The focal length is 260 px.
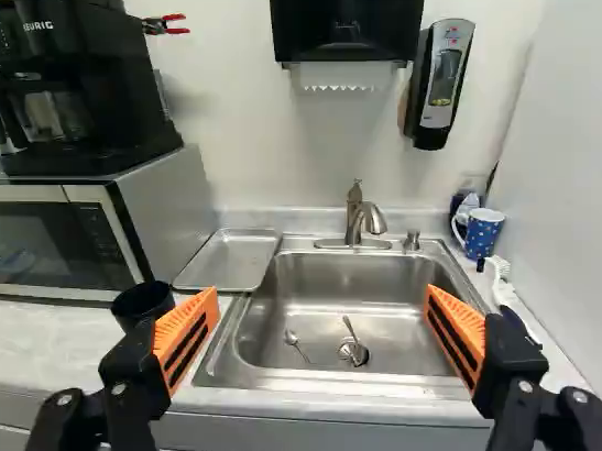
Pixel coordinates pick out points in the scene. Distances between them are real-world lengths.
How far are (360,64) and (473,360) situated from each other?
0.608 metres

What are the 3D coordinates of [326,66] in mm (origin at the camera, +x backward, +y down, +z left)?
(-572, -344, -56)

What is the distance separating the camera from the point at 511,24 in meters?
0.623

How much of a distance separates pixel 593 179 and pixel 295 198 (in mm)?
745

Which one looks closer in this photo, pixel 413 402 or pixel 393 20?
pixel 413 402

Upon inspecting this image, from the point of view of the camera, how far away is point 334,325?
0.832m

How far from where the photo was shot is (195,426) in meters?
0.491

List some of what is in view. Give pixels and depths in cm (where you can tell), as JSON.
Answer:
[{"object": "faucet", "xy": [363, 219]}, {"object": "metal tray", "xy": [230, 259], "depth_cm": 83.0}, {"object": "basin", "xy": [359, 305], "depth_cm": 86.8}, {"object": "black cup", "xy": [142, 303], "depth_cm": 50.4}, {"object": "paper towel dispenser", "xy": [346, 9], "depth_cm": 50.0}, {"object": "blue patterned mug", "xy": [482, 232], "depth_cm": 70.0}]

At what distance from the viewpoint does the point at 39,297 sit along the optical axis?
0.709 meters

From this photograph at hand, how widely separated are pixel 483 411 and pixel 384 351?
0.710 meters

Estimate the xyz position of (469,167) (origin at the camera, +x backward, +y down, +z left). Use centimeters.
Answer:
(-80.6, -18.6, -53.9)

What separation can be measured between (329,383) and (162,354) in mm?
423

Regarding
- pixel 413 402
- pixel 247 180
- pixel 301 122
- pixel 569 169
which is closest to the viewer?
pixel 413 402

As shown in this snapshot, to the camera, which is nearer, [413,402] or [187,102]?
[413,402]

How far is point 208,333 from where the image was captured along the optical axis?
0.173 meters

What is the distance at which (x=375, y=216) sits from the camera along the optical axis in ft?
2.021

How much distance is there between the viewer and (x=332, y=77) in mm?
581

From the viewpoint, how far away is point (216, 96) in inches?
31.93
